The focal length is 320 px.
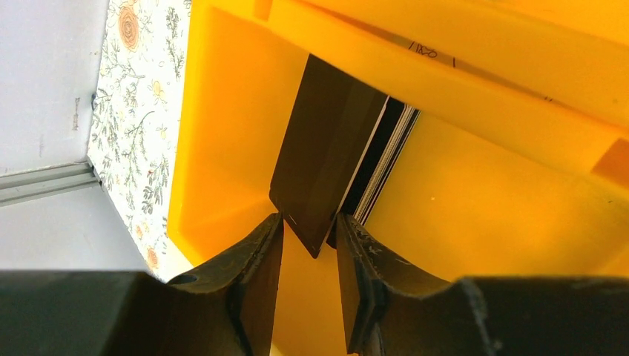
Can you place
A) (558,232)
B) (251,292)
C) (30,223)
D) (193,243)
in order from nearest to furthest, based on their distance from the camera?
(251,292)
(558,232)
(193,243)
(30,223)

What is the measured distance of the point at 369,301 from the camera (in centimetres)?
6.5

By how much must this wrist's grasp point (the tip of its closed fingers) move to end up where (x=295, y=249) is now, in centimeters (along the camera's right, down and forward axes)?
(-1.0, 2.0, 3.3)

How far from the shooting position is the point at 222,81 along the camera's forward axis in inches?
5.50

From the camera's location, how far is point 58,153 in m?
0.46

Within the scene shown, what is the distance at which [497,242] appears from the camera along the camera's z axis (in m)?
0.14

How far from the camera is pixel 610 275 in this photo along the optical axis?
0.374 ft

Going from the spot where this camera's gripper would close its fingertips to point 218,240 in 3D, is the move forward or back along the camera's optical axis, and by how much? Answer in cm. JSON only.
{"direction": "forward", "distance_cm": 2.5}

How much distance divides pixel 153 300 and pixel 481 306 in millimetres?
34

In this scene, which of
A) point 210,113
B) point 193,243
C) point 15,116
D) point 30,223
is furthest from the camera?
point 30,223

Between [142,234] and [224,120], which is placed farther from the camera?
[142,234]

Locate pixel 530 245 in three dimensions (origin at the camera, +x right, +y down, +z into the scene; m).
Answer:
(0.087, 0.026, 0.128)

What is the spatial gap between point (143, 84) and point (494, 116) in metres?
0.32

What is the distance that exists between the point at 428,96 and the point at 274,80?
104 mm

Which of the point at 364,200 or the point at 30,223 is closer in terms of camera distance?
the point at 364,200

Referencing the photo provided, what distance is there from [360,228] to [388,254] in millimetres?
26

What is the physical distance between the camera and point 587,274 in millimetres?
118

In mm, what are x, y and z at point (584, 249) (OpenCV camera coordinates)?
(99, 25, 116)

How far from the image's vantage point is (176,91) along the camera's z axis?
0.27 metres

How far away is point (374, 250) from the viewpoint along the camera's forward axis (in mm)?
96

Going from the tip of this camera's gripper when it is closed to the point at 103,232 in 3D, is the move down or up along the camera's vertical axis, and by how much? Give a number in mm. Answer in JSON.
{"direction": "down", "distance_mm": 60}

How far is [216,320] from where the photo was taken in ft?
0.16

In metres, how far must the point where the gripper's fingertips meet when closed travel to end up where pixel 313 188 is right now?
0.02

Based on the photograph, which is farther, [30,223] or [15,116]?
[30,223]

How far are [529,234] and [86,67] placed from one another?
459mm

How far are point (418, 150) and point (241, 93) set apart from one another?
0.09 meters

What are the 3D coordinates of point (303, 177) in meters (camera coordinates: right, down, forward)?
(-0.007, -0.002, 0.171)
